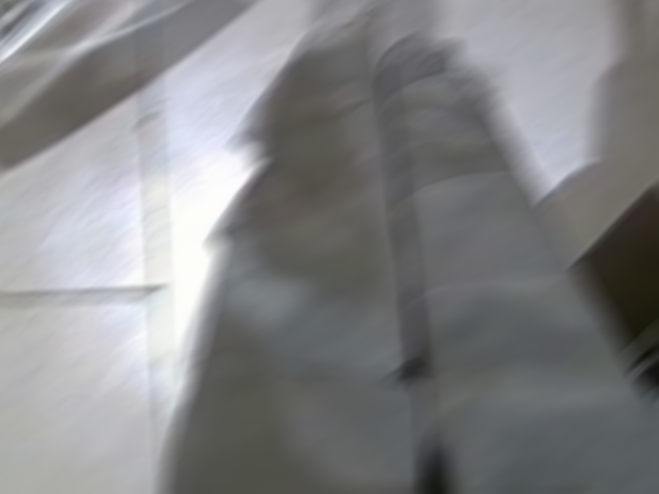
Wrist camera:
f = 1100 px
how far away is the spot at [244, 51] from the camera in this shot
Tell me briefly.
About 0.662 meters.

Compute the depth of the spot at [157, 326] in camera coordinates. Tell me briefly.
Estimated at 0.670 meters.

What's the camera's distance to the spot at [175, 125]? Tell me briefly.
About 0.663 meters from the camera.

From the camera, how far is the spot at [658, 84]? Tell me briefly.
About 0.680 meters.

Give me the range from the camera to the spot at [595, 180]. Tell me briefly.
About 0.681 meters from the camera.

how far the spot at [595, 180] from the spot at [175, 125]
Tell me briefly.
About 0.261 meters apart.

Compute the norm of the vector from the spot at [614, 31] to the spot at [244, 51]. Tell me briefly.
Estimated: 0.230 meters.

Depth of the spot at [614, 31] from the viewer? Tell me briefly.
0.676 meters.

